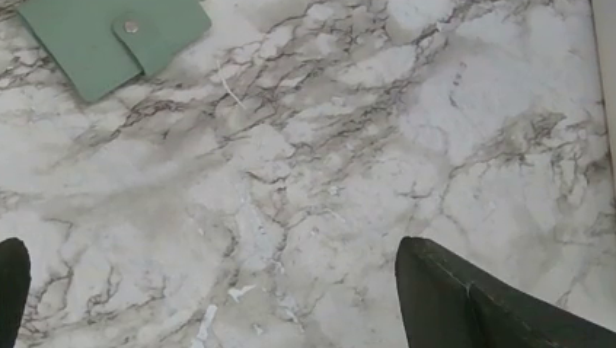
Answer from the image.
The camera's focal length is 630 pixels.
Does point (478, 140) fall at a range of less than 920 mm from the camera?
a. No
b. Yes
b
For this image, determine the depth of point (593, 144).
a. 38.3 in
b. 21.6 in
b
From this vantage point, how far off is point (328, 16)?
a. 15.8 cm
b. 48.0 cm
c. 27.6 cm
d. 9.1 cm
b
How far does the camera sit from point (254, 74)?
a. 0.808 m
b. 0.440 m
b
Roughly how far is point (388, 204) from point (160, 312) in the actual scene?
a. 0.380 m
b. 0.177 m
b
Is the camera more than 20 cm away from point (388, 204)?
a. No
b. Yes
b
